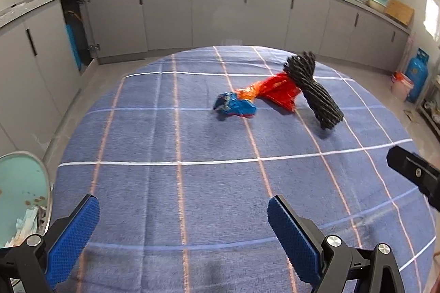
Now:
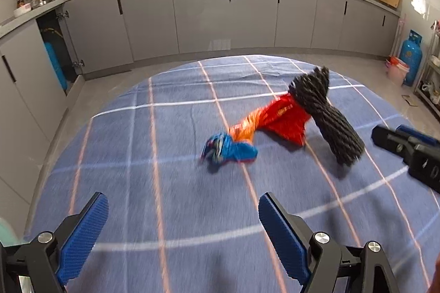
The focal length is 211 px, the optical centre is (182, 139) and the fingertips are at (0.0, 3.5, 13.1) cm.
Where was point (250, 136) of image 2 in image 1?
[251, 98]
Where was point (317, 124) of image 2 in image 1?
[305, 95]
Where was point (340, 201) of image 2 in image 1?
[322, 154]
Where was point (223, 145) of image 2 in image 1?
[230, 99]
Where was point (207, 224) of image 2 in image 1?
[215, 152]
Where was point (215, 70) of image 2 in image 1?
[227, 53]
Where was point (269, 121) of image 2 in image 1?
[266, 91]
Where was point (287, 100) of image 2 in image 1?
[282, 77]
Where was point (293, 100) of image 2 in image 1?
[287, 77]
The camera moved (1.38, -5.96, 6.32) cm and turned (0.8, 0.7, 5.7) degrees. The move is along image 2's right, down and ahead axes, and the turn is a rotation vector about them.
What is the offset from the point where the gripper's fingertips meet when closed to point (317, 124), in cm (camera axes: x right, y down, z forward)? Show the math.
Match in image 1: (305, 95)
Lens distortion: too large to triangulate
Estimated depth: about 20.2 cm
Right of the camera: about 15.1 cm
Down from the camera: about -1.6 cm
From the fingertips = (right, down, depth) - fingertips = (15.1, -1.6, 20.2) - (0.0, 3.5, 13.1) = (15.1, -5.1, 7.1) cm
Is that point where the fingertips would close? no
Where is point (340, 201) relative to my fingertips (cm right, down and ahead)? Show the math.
Match in image 1: (322, 154)
Lens distortion: too large to triangulate
Estimated depth: about 16.5 cm
Right of the camera: about 16.2 cm
Down from the camera: about 6.4 cm
From the fingertips = (right, down, depth) - fingertips = (16.2, 6.4, 16.5) - (0.0, 3.5, 13.1) = (16.2, 2.9, 3.4) cm
Is that point where the fingertips would close? no
